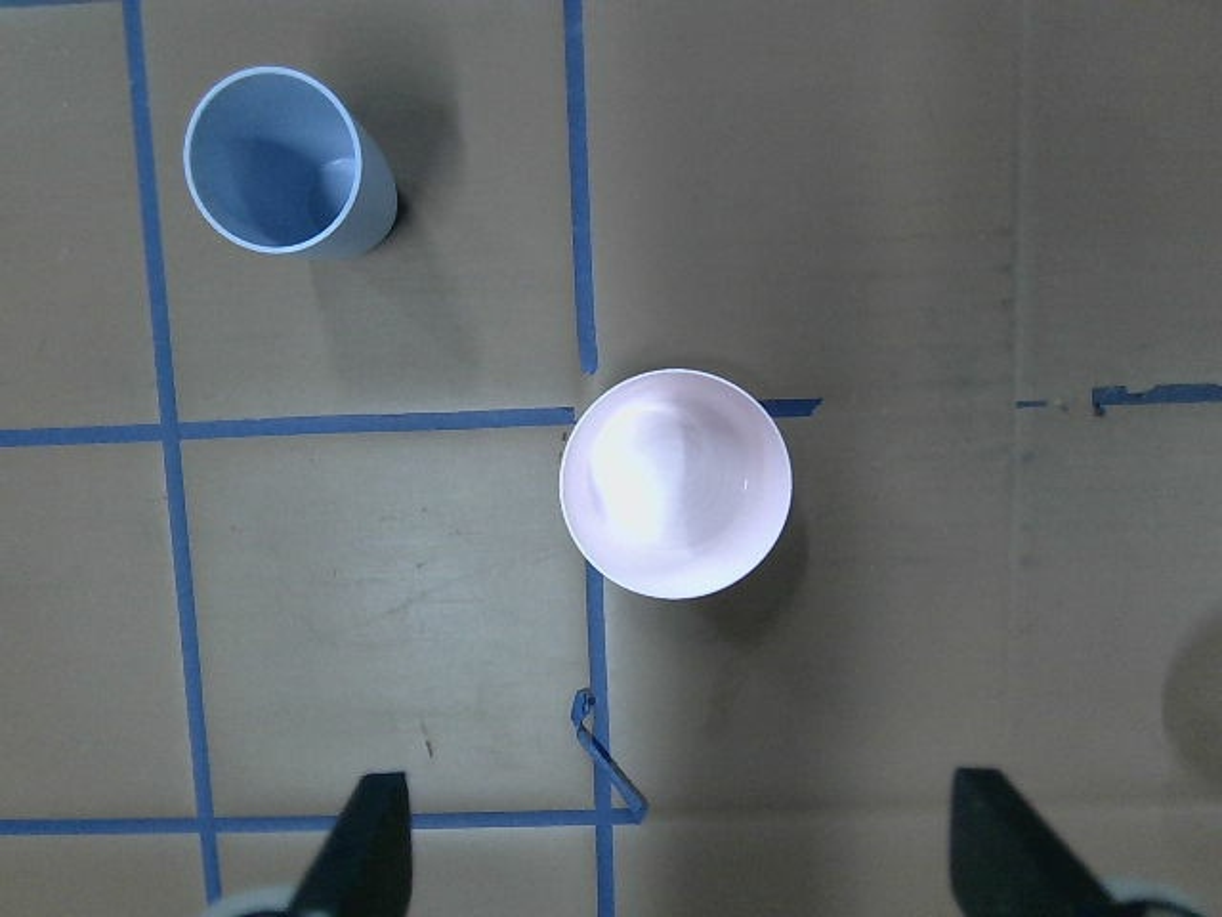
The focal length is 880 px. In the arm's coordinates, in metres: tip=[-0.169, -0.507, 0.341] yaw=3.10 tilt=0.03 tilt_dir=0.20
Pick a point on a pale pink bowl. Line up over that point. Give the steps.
Pale pink bowl: at (674, 486)
Where the gripper would land: (656, 495)
Gap right in the image ≈ 0.011 m
Gap up in the image ≈ 0.005 m
Image right, in the arm's axes = (cos(yaw), sin(yaw)) = (cos(3.10), sin(3.10)) = (-0.999, 0.042)
Image up, in the arm's axes = (-sin(yaw), cos(yaw)) = (-0.042, -0.999)
Move = gap right * image right + gap up * image up = 0.011 * (-0.999, 0.042) + 0.005 * (-0.042, -0.999) = (-0.011, -0.005) m
New position = tip + move = (-0.169, -0.507) + (-0.011, -0.005) = (-0.180, -0.512) m
Distance to move = sqrt((-0.011)^2 + (-0.005)^2) = 0.012 m
Lined up to begin with (within 0.02 m)? 0.012 < 0.02, so yes
